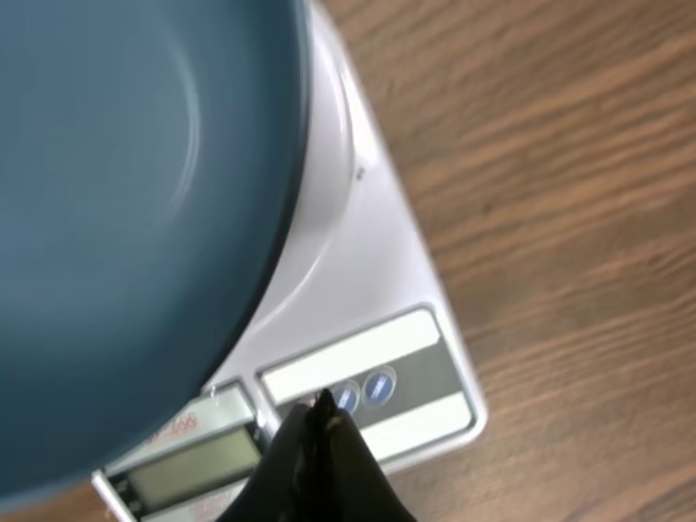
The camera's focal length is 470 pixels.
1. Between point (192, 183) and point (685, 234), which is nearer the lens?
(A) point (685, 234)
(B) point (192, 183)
(B)
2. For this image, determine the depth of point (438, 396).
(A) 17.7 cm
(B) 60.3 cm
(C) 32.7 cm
(A)
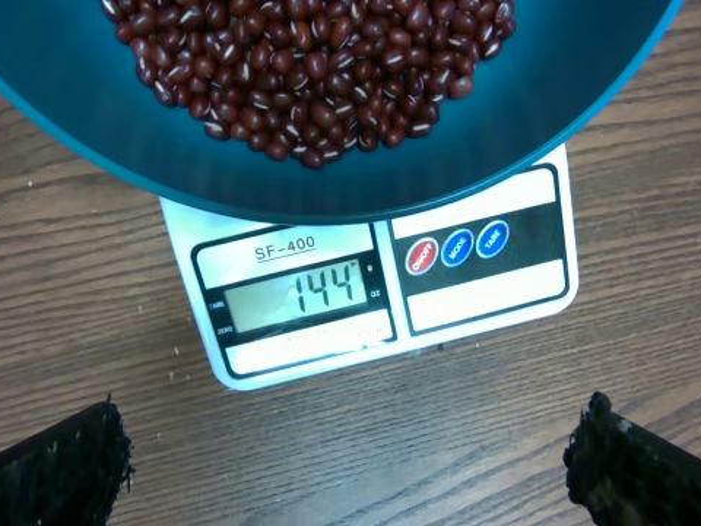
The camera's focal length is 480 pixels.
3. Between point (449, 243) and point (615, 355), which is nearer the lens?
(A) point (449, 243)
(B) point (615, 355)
(A)
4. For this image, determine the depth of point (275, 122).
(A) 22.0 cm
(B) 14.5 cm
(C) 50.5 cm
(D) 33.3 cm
(B)
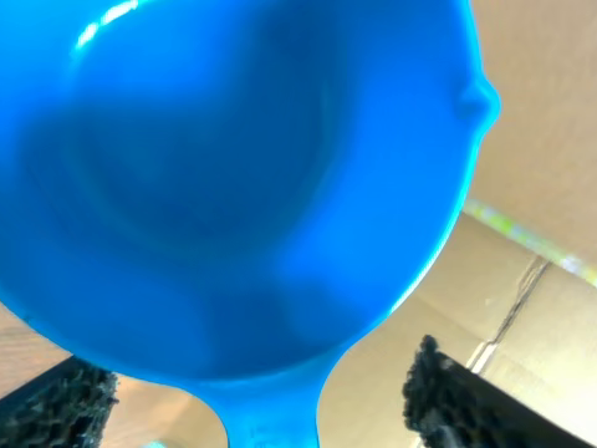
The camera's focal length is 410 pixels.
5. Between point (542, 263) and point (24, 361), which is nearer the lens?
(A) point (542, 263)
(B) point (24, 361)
(B)
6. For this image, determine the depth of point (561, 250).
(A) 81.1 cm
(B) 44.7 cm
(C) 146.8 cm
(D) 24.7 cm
(A)
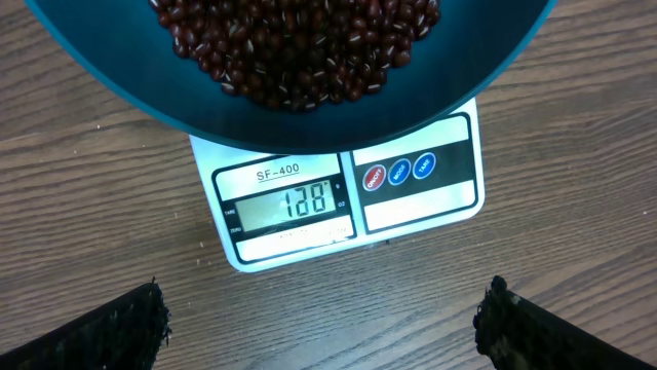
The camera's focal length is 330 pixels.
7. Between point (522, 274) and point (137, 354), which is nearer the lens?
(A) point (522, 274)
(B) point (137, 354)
(B)
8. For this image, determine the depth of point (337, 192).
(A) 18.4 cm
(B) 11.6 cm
(A)
